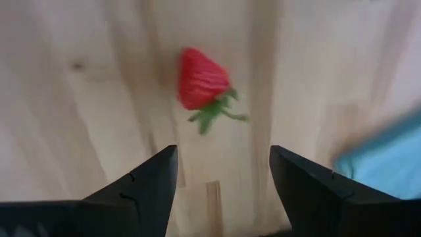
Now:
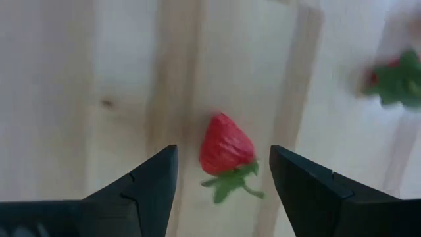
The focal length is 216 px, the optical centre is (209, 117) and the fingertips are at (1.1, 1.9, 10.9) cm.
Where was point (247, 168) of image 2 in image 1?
[225, 96]
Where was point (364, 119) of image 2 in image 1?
[350, 22]
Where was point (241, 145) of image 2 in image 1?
[214, 78]
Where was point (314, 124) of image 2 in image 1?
[292, 43]
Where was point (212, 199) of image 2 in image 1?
[199, 131]
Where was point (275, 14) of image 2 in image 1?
out of view
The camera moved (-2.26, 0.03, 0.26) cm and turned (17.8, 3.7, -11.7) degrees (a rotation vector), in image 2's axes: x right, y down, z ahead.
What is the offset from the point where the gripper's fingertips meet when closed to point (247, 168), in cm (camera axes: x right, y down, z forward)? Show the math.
Same point in image 1: (225, 96)
Lens distortion: small
Without the rotation = (225, 96) rotated by (-17.8, -3.7, 11.7) degrees = (208, 166)
Disparity in x = 208 − 247 = -39 px
Pixels from centre = 208 − 209 = -1 px
Depth = (focal length × move right − pixels from centre × move ahead) / disparity = (216 × (-2.26) − (-1) × 0.26) / (-39) = (-488.16 − (-0.26)) / (-39) = -487.9 / (-39) = 12.5 cm
Right of the camera = (x − centre x) × depth / focal length = (247 − 209) × 12.5 / 216 = 2.2 cm
Down from the camera = (y − centre y) × depth / focal length = (168 − 117) × 12.5 / 216 = 3.0 cm
From the fingertips = (right, down, depth) − fingertips = (2.2, 3.0, 12.5) − (1.1, 1.9, 10.9) = (1.1, 1.1, 1.6) cm
Between the fingers? maybe
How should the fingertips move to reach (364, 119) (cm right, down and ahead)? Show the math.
Same point in image 1: (350, 22)
Lens distortion: small
Without the rotation = (350, 22) rotated by (-17.8, -3.7, 11.7) degrees = (331, 122)
Disparity in x = 331 − 364 = -33 px
Pixels from centre = 331 − 209 = 122 px
Depth = (focal length × move right − pixels from centre × move ahead) / disparity = (216 × (-2.26) − 122 × 0.26) / (-33) = (-488.16 − 31.72) / (-33) = -519.88 / (-33) = 15.8 cm
Right of the camera ≈ 11.5 cm
Down from the camera ≈ 0.2 cm
From the fingertips = (right, down, depth) − fingertips = (11.5, 0.2, 15.8) − (1.1, 1.9, 10.9) = (10.4, -1.7, 4.9) cm
Between the fingers? no
